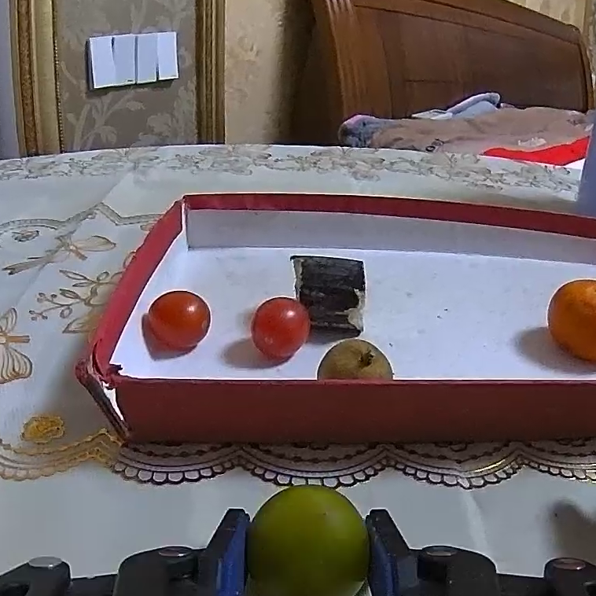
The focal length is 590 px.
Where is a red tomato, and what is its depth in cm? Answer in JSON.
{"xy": [279, 325], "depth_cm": 25.1}
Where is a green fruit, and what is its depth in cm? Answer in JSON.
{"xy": [305, 538], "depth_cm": 13.5}
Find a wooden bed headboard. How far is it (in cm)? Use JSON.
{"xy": [401, 42], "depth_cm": 127.3}
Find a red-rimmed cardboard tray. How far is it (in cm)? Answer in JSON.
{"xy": [462, 283], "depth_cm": 33.6}
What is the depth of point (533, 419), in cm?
21.2
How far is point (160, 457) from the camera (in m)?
0.21
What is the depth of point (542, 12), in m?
1.92
